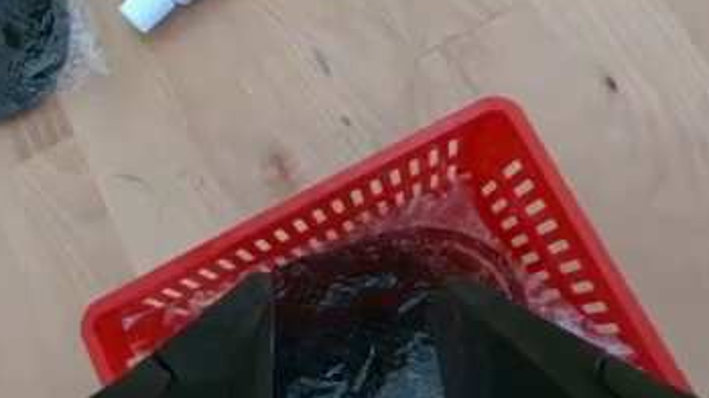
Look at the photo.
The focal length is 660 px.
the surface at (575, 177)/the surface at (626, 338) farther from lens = The surface at (575, 177)
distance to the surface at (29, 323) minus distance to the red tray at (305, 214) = 5.2 cm
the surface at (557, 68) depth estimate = 26.4 cm
